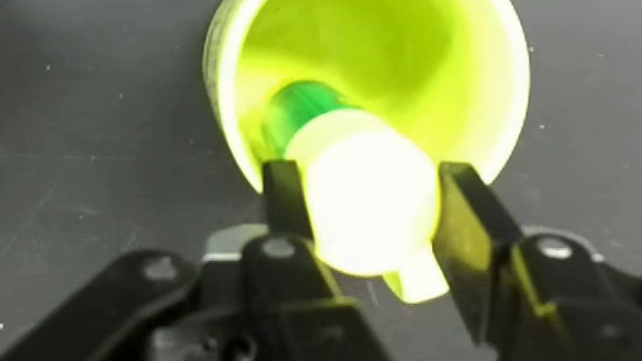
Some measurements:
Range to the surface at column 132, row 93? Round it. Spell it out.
twelve inches
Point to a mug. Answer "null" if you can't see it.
column 498, row 56
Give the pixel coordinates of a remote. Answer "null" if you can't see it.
null
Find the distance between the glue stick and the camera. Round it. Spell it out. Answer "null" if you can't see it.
seven inches
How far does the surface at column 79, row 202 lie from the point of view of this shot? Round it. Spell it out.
twelve inches
